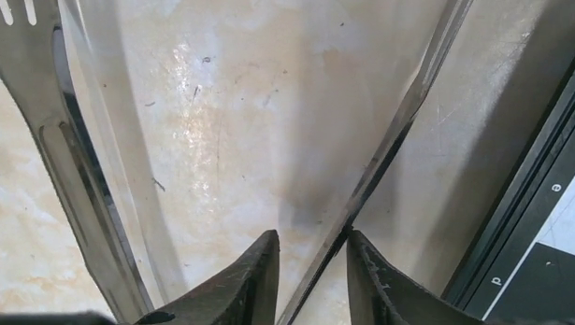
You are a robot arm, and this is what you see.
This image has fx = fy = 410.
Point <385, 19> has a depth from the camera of 12 centimeters.
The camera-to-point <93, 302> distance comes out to 21 centimeters.
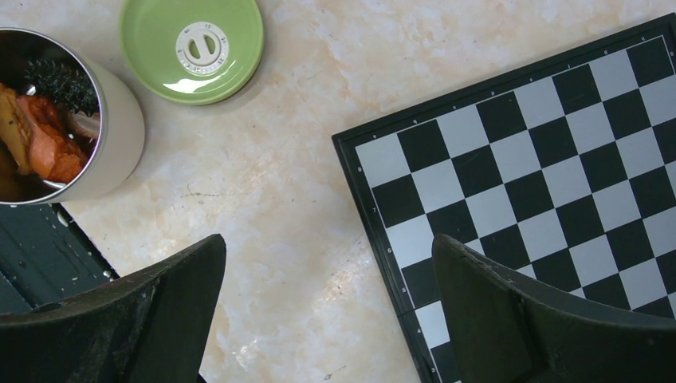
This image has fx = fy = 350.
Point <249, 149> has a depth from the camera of 30 centimeters.
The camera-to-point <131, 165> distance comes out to 28 centimeters.
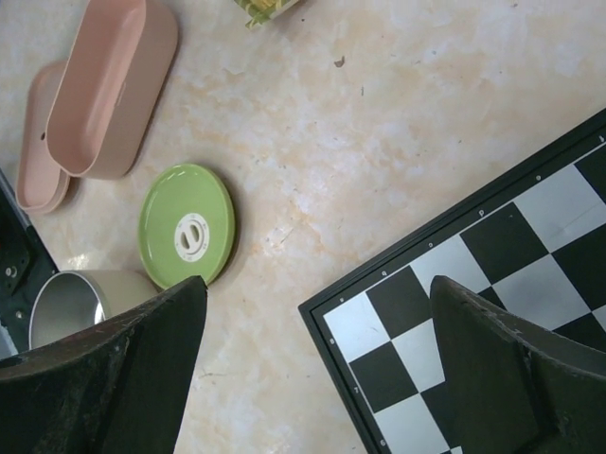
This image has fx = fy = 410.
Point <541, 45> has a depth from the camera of 24 centimeters.
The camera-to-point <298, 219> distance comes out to 32 centimeters.
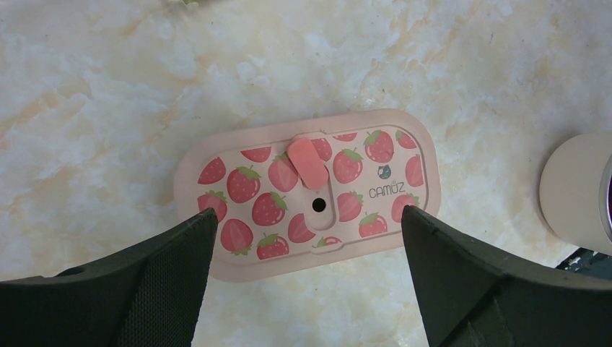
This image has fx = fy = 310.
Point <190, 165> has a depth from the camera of 20 centimeters.
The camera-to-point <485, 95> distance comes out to 29 centimeters.
